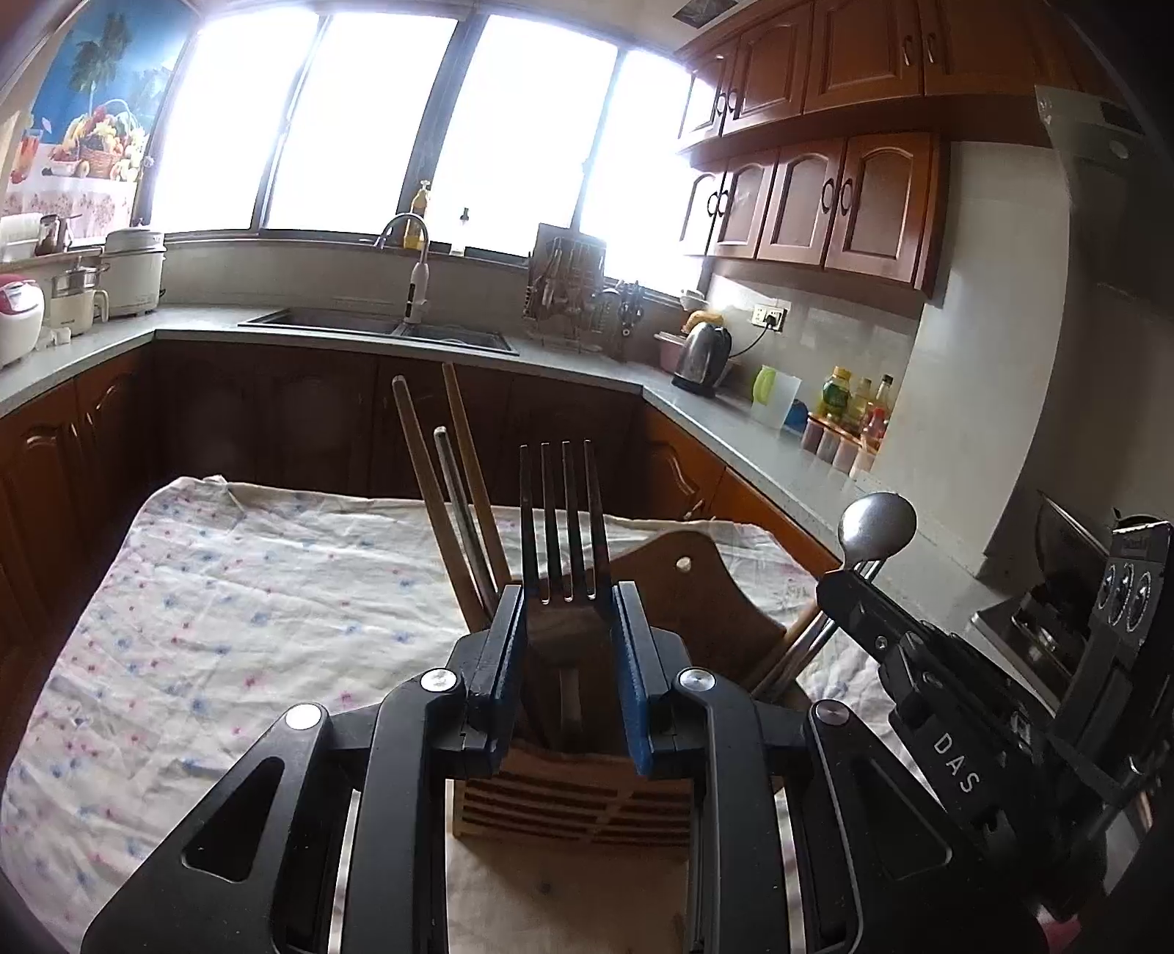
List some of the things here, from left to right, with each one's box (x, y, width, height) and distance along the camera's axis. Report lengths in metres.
kitchen sink: [243, 308, 274, 46]; 1.269 m
chrome faucet: [375, 212, 54, 112]; 1.365 m
yellow soap bottle: [403, 180, 27, 71]; 1.379 m
wooden cutting board: [523, 529, 263, 226]; 0.185 m
electric kettle: [672, 322, 60, 74]; 1.307 m
condiment bottle: [817, 366, 34, 57]; 1.102 m
condiment bottle: [843, 377, 30, 58]; 1.066 m

